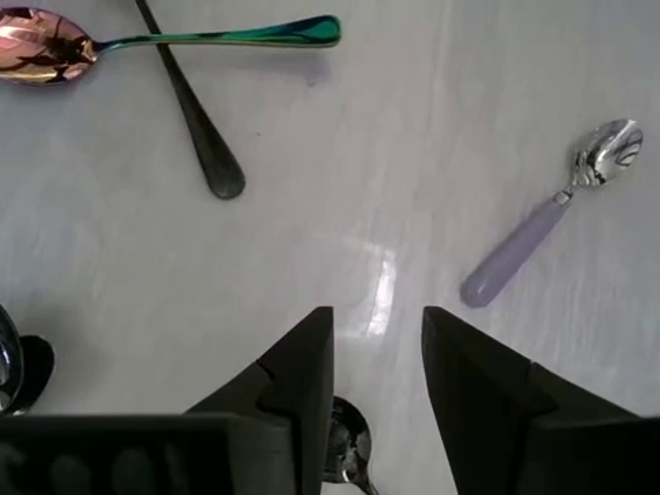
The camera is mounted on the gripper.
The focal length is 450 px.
<question>If someone said the camera shows the iridescent teal-handled spoon @ (21, 43) on the gripper's right, would you agree or disagree?</question>
<answer>disagree</answer>
<question>Seen from the wrist camera, if a straight sideways move brings the gripper against the iridescent teal-handled spoon @ (21, 43), which side of the iridescent teal-handled spoon @ (21, 43), right or left, gets touched?</question>
<answer>right</answer>
<question>If the image were flipped top to bottom before planning, on which side, right or left, would the black spoon @ (226, 179) appear?</question>
<answer>left</answer>
